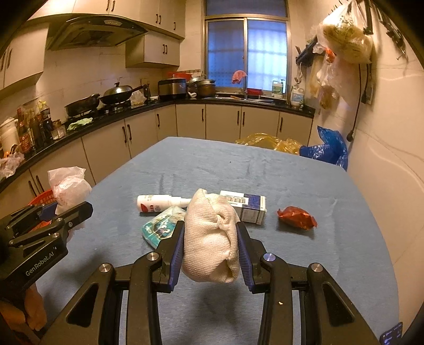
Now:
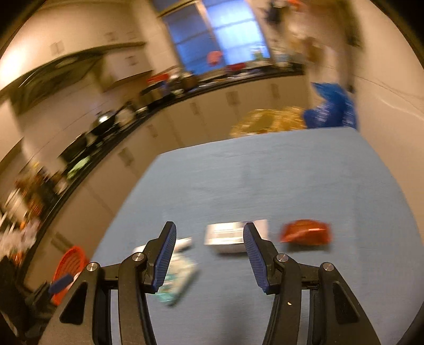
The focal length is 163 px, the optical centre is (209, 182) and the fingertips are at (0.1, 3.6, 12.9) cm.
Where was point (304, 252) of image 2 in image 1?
[291, 233]
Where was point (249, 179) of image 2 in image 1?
[249, 174]
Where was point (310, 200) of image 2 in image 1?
[298, 201]
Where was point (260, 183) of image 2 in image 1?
[258, 179]
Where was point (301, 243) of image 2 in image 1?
[289, 223]
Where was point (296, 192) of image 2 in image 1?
[288, 192]
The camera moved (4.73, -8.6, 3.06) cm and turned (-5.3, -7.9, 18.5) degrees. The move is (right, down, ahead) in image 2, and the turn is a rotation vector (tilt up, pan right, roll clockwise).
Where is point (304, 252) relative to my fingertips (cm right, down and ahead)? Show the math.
Same point in image 1: (291, 233)
Lens distortion: too large to triangulate
Depth: about 18.3 cm
Right of the camera: about 13.4 cm
Down from the camera: about 9.7 cm
From the fingertips = (right, down, depth) - fingertips = (13.4, 9.7, 18.3) - (0.1, 3.6, 12.9) = (13.3, 6.1, 5.4) cm
Between the fingers? no
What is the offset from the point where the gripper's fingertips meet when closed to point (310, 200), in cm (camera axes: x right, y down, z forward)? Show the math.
Same point in image 1: (298, 201)
Lens distortion: too large to triangulate
Depth: about 24.0 cm
Right of the camera: about 17.4 cm
Down from the camera: about 3.1 cm
From the fingertips = (right, down, depth) - fingertips = (17.4, 3.1, 24.0) - (0.1, 3.6, 12.9) = (17.3, -0.5, 11.1) cm
Between the fingers? no
